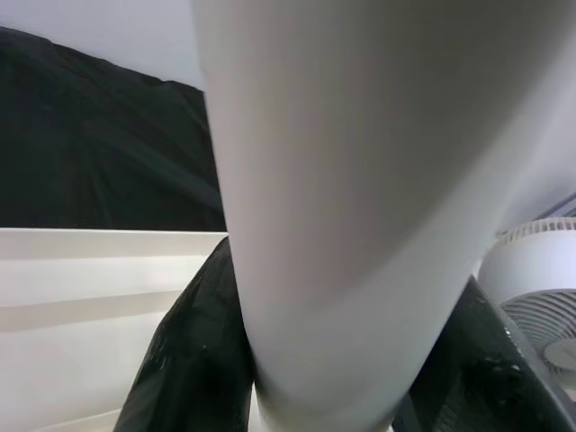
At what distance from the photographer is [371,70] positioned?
0.138 ft

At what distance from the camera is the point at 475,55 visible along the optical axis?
0.041 m

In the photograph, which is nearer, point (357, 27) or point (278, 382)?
point (357, 27)

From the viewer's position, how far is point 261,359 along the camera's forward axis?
63mm

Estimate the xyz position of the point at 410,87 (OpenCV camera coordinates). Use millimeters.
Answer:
(14, -15, 43)

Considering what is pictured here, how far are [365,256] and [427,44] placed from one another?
29 millimetres

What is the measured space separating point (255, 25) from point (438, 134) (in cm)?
2.6

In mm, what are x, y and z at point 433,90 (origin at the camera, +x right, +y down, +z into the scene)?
(17, -15, 43)

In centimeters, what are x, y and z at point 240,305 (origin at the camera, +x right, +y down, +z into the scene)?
(-0.9, 1.5, 6.2)

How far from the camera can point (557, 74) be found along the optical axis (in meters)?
0.043

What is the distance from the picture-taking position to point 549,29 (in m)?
0.039

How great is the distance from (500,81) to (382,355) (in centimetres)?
4.1

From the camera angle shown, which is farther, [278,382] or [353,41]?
[278,382]

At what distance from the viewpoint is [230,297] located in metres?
0.064

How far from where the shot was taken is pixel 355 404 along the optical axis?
0.061m

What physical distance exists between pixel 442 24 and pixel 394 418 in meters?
0.066

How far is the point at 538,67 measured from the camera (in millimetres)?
42

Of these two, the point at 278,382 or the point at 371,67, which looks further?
the point at 278,382

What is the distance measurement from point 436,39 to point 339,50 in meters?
0.010

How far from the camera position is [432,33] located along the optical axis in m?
0.039
